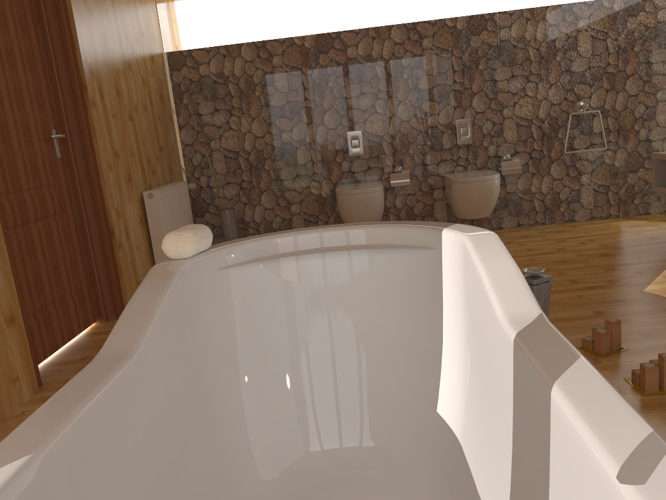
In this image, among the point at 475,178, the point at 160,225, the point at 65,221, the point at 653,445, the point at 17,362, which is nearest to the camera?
the point at 653,445

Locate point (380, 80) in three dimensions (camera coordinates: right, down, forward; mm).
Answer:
(381, -1350, 4596)

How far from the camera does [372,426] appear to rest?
1.65 m

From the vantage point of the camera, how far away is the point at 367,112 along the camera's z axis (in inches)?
183

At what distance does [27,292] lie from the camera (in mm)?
2761

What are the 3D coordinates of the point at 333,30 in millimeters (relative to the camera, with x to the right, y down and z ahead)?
(3, -1724, 4531)

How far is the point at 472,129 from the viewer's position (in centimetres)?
464

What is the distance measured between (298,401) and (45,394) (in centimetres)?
141

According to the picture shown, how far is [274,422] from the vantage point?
1.63 meters

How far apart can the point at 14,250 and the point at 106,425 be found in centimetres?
206

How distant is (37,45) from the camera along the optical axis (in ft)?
10.0

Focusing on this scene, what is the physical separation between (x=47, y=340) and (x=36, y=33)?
1612 millimetres

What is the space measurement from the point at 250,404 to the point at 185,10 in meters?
3.86

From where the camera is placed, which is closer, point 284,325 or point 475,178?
point 284,325

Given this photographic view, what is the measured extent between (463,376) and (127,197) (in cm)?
281

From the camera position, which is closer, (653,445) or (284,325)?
(653,445)

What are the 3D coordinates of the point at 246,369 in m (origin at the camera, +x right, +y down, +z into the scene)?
(-0.24, 0.33, 1.62)

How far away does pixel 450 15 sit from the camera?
447 cm

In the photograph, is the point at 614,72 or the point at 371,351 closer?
the point at 371,351

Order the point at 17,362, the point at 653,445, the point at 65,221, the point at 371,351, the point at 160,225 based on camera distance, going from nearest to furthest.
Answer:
the point at 653,445 → the point at 371,351 → the point at 17,362 → the point at 65,221 → the point at 160,225

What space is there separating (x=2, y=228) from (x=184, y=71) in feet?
8.58

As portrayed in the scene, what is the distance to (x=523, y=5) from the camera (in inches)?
174

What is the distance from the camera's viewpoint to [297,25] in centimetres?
453
